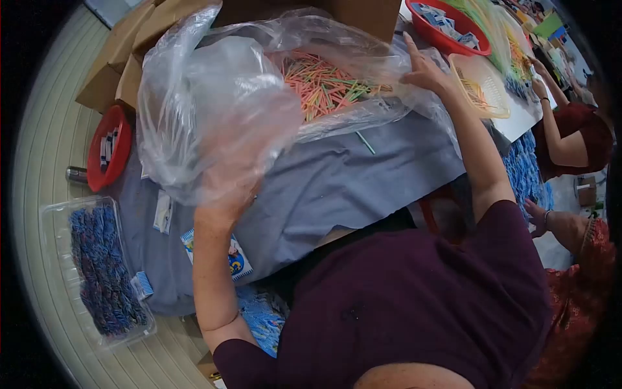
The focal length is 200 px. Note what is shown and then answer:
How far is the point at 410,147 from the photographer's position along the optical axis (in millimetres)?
374

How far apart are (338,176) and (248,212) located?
187 mm

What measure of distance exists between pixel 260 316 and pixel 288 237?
1.159 ft

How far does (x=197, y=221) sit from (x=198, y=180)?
0.086 meters

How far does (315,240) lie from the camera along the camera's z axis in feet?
1.206

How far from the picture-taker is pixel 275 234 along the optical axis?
367 mm

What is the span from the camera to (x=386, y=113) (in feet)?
1.073

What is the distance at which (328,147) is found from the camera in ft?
1.253

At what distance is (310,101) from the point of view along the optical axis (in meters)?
0.378

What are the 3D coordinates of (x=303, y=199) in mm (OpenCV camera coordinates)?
(-28, 6, 373)

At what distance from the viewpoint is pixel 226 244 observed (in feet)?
0.758

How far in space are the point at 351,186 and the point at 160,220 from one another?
44.8 cm

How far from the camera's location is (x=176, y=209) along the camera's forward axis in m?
0.394

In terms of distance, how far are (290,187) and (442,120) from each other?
358 millimetres

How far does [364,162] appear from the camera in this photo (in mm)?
376

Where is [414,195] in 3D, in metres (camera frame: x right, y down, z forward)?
(0.194, -0.003, 0.372)

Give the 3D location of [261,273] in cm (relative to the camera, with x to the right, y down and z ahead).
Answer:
(-11.5, 15.3, 37.0)
